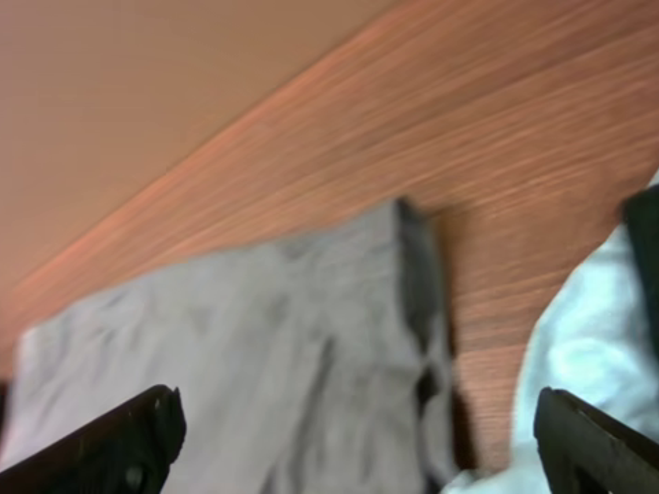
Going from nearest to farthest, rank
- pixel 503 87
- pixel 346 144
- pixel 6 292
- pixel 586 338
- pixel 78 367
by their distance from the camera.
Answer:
1. pixel 586 338
2. pixel 503 87
3. pixel 346 144
4. pixel 78 367
5. pixel 6 292

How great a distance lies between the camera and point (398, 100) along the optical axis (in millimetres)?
263

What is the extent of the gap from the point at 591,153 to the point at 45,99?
38.3cm

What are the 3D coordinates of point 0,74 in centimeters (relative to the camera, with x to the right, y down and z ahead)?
(-23.7, -12.5, 33.6)

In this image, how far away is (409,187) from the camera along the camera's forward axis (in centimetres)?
23.7

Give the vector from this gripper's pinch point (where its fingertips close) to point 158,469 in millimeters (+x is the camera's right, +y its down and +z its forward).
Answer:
(-39, 8, -8)

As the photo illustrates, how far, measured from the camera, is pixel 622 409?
0.133 m

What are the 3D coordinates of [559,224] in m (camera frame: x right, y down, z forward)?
(0.095, -0.009, 0.177)

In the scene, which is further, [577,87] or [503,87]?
[503,87]

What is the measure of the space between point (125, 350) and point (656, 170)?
392 millimetres

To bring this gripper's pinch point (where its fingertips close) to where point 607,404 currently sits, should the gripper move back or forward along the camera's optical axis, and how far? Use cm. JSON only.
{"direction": "forward", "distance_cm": 4.3}

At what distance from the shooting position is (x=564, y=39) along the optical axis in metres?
0.201

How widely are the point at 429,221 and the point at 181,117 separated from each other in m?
0.257

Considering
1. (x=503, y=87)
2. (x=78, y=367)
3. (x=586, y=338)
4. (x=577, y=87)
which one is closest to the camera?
(x=586, y=338)

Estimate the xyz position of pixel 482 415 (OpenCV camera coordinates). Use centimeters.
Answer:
(6.1, 6.7, 17.4)

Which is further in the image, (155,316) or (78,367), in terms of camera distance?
(78,367)

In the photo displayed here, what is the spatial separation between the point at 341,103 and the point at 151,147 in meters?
0.207

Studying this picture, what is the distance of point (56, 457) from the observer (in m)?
0.064

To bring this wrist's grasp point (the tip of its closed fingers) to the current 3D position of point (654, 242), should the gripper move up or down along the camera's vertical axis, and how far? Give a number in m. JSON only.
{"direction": "up", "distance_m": 0.036}

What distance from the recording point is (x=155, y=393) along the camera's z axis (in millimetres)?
88

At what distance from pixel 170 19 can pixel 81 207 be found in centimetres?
28.3

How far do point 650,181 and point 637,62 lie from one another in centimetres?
5.5

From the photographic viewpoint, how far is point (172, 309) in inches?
14.14

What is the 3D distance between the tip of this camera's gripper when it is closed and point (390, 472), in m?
0.119

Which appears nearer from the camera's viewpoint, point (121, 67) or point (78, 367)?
point (121, 67)

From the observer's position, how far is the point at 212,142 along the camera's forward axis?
15.98 inches

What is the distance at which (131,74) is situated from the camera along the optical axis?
340 millimetres
